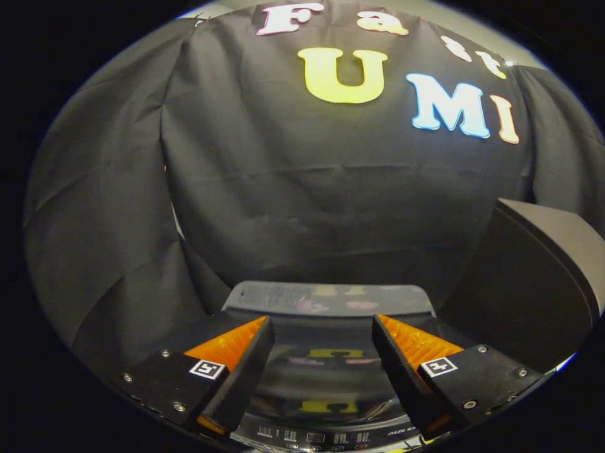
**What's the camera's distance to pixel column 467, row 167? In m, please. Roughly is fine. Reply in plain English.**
Pixel column 467, row 167 appears at a camera distance of 0.61m.

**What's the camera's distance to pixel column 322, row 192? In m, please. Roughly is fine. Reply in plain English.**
Pixel column 322, row 192 appears at a camera distance of 0.72m.

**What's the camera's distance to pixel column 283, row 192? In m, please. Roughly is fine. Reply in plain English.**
Pixel column 283, row 192 appears at a camera distance of 0.71m.

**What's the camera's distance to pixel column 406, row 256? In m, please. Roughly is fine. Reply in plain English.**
Pixel column 406, row 256 appears at a camera distance of 0.80m.

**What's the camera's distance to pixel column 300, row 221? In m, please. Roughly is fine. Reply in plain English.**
Pixel column 300, row 221 appears at a camera distance of 0.75m.

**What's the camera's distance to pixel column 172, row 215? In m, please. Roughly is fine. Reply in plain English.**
Pixel column 172, row 215 appears at a camera distance of 0.57m.

